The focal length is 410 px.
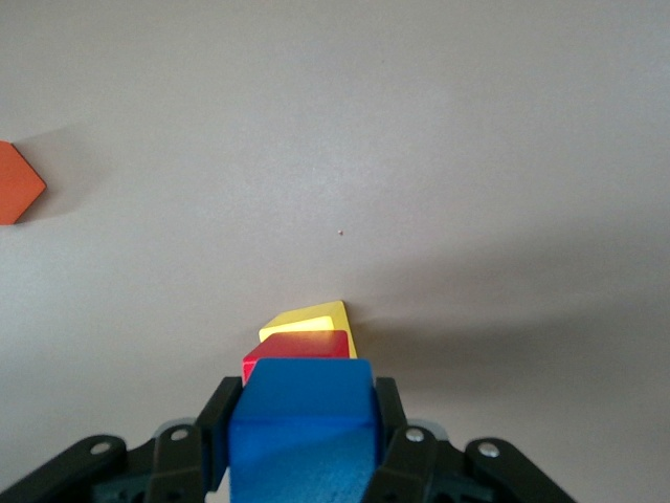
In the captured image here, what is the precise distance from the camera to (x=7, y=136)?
1.080 feet

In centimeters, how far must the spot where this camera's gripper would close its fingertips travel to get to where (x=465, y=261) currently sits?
16.1

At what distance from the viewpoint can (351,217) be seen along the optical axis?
28.8 cm

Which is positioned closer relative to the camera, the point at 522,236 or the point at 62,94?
the point at 522,236

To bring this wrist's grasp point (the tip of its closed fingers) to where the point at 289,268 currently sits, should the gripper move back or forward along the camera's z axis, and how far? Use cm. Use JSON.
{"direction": "forward", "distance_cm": 13.6}

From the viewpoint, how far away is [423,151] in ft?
0.91

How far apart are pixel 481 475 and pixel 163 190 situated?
0.951ft

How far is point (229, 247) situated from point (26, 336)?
20.6 cm

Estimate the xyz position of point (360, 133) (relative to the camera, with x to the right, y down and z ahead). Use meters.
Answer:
(0.016, -0.083, 0.281)

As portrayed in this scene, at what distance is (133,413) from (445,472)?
1.030 feet

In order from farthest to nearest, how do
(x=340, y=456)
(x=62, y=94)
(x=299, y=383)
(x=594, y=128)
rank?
(x=62, y=94) → (x=594, y=128) → (x=299, y=383) → (x=340, y=456)

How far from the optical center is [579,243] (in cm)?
26.5

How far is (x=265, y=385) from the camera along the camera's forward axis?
14.7 cm

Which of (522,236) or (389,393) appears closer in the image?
(389,393)

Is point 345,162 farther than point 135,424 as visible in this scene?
No

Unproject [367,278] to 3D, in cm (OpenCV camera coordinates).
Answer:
(2.2, 1.8, 29.1)

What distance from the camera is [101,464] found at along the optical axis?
101 mm

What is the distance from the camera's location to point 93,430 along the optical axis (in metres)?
0.34

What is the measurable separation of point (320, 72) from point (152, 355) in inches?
10.05

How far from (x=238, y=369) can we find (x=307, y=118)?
7.73 inches

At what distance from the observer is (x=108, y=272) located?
1.071ft

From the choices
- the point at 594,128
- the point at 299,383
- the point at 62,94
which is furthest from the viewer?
the point at 62,94

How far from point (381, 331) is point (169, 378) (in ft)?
0.58

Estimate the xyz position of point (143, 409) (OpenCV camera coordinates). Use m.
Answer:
(-0.161, 0.130, 0.334)

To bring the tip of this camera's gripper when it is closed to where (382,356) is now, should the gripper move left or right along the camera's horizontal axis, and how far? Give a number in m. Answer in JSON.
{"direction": "right", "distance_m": 0.044}

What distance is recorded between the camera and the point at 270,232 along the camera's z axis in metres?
0.30

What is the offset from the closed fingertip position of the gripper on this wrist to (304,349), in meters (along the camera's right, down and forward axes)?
(-0.006, -0.012, 0.037)
